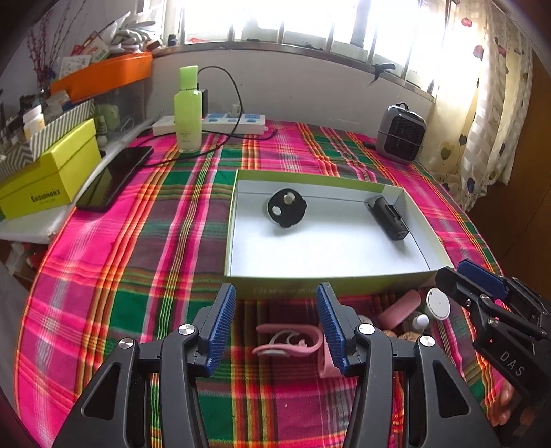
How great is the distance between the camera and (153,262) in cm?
18.0

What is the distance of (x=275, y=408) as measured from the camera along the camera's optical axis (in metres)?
0.112

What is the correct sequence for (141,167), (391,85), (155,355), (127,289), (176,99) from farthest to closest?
(391,85)
(141,167)
(176,99)
(127,289)
(155,355)

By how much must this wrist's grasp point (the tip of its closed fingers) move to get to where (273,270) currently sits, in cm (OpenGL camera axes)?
(-0.1, 0.2, -6.1)

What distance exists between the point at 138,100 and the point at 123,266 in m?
0.512

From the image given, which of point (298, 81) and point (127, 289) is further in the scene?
point (298, 81)

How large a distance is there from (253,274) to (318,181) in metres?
0.144

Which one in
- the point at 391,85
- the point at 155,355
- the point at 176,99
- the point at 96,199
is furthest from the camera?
the point at 391,85

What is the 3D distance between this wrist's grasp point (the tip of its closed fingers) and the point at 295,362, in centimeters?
6.4

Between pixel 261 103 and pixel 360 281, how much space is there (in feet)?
1.862

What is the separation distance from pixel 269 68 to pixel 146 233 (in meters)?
0.539

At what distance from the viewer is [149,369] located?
0.060m

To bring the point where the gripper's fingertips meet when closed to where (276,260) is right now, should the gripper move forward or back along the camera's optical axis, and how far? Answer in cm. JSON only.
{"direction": "forward", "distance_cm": 6.9}

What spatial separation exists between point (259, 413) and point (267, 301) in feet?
0.302

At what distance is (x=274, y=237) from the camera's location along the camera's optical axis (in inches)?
8.62

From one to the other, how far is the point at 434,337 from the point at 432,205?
27.5 centimetres

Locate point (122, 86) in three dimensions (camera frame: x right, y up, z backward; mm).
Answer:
(-346, 333, -294)

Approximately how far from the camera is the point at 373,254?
0.219 metres

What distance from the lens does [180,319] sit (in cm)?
14.9

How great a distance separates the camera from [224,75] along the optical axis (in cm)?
45.8

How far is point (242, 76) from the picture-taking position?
46.7cm

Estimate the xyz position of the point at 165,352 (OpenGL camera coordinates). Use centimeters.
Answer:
(-4.0, -4.3, -6.1)

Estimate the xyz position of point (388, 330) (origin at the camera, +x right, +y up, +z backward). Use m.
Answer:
(0.096, -0.081, -0.147)

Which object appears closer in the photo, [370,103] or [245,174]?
[245,174]

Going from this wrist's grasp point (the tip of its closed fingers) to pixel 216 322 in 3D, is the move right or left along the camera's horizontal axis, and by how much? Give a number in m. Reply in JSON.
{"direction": "left", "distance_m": 0.025}

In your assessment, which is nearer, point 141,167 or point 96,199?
point 96,199

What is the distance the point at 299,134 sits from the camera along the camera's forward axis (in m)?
0.446
